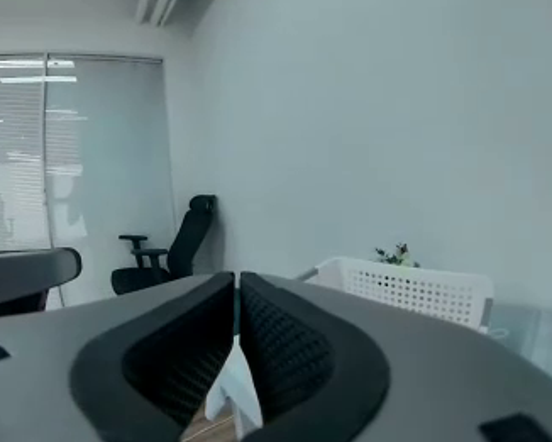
<question>Could you check which is nearer to the camera, the basket at <412, 290> or point <446, 105>?</question>
<answer>The basket at <412, 290></answer>
<question>what is distance between the basket at <412, 290> and point <61, 180>
[centimetres]</question>
<answer>About 236.3 centimetres</answer>
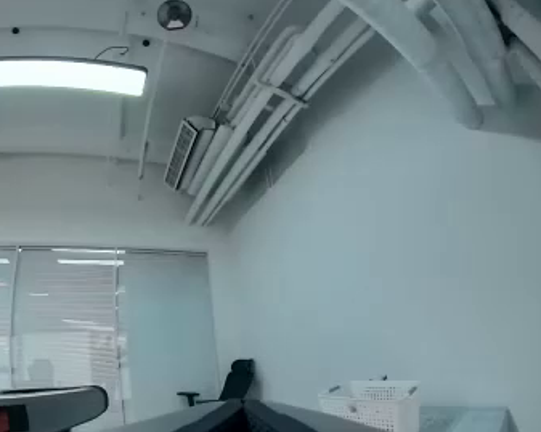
<question>Could you check which is nearer to the camera, point <98, 238> or point <378, 164>?</question>
<answer>Point <378, 164></answer>
<question>what is distance between point <225, 254> and the basket at <376, 402>
[centimetres]</question>
<answer>About 264.3 centimetres</answer>
